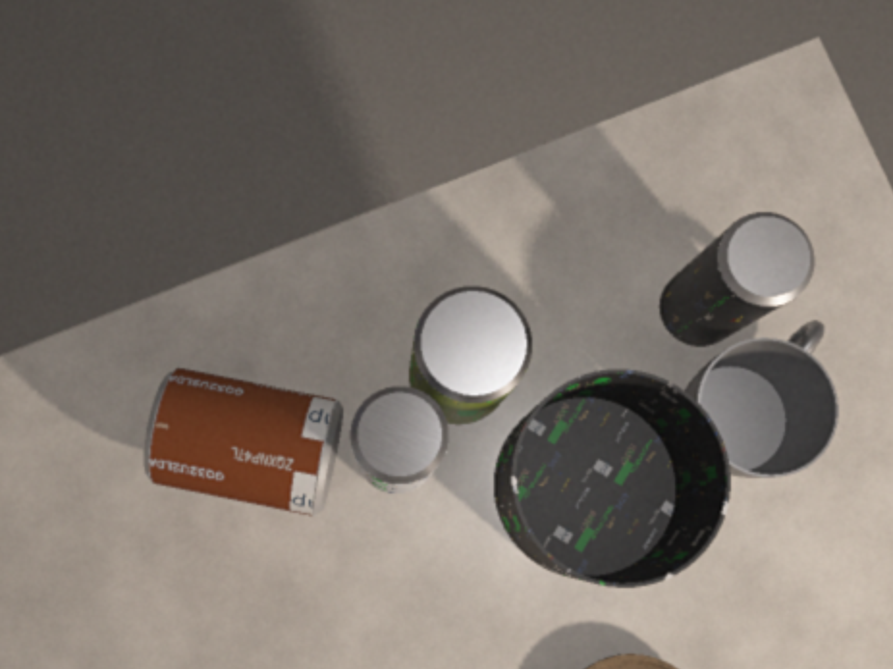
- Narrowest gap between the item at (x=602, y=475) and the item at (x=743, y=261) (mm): 54
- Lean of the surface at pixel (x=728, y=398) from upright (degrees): 90
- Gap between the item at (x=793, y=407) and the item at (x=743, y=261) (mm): 8
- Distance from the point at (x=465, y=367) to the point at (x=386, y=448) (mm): 64
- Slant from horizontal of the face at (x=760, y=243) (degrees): 0
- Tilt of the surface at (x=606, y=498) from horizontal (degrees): 0
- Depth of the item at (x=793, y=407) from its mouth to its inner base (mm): 66
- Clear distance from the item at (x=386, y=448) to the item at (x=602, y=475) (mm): 38
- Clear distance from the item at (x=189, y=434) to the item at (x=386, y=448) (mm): 12
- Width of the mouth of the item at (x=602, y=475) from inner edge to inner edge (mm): 117
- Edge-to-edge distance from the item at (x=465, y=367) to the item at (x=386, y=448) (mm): 6
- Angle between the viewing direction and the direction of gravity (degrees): 11
